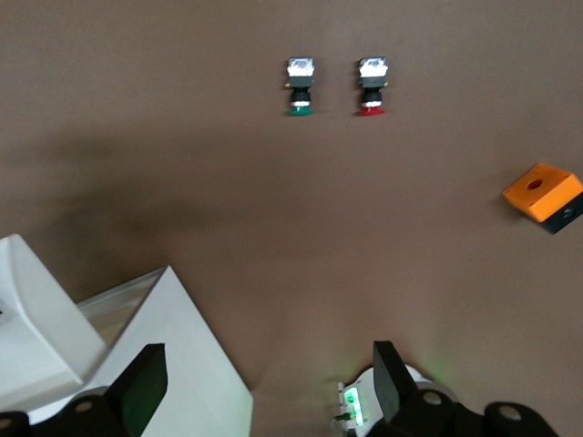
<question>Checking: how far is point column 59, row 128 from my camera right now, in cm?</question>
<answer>55.6 cm</answer>
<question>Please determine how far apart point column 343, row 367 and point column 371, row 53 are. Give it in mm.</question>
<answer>595 mm</answer>
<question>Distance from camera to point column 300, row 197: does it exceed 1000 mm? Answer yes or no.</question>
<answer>No</answer>
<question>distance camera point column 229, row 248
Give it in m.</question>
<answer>0.632 m</answer>
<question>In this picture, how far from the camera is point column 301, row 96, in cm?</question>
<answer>51.0 cm</answer>
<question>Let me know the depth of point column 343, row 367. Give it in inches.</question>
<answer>28.9 in</answer>
